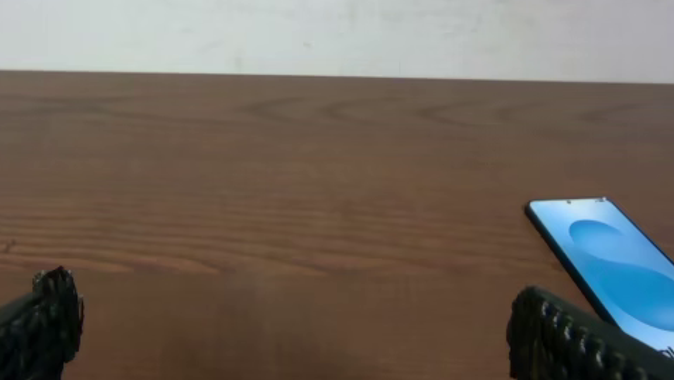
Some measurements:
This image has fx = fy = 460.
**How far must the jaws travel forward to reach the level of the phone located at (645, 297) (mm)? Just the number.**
156

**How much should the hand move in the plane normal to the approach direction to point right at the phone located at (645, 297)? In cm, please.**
23.1 right; 14.5 down

